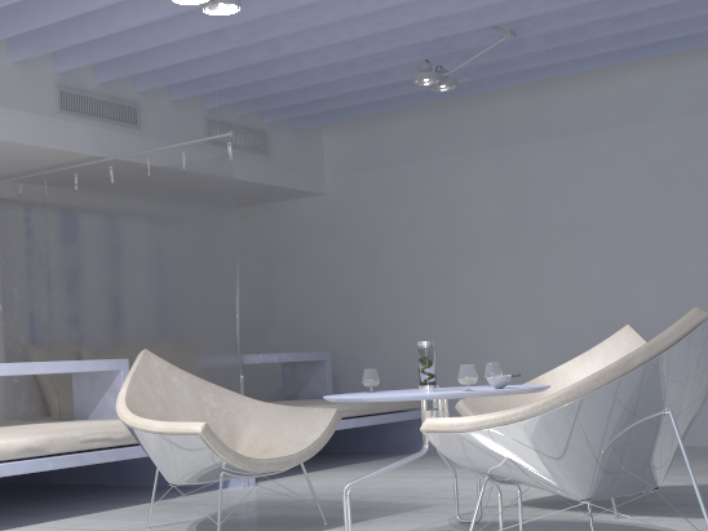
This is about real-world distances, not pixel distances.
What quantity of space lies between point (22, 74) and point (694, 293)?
4429 mm

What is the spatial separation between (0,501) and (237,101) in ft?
10.3

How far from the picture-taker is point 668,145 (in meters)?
7.75

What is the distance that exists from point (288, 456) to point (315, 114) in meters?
4.65

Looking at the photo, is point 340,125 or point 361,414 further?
point 340,125

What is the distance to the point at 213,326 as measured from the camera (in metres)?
6.41

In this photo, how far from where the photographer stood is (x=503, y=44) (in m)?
7.13

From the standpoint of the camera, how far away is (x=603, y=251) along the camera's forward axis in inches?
313

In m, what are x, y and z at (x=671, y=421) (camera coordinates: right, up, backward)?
(0.93, -0.46, -3.44)

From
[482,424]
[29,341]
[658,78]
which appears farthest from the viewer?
[658,78]

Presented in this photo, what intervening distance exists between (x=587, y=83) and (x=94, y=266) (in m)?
3.59

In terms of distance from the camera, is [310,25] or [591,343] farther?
[591,343]

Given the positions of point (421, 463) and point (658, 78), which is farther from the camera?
point (658, 78)

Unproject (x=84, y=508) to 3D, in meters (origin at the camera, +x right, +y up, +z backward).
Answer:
(-1.34, -1.21, -5.58)

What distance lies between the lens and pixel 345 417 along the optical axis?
24.3ft

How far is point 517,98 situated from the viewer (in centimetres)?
832

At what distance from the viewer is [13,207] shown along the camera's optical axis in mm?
7324

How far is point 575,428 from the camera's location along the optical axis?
3.27 meters

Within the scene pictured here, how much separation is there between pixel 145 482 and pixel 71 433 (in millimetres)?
1469

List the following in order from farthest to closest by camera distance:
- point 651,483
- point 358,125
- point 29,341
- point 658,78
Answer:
point 358,125, point 658,78, point 29,341, point 651,483

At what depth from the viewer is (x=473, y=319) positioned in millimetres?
8416

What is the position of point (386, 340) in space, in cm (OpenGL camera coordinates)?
(25, -57, -879)

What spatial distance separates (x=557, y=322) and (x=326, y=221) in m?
2.07
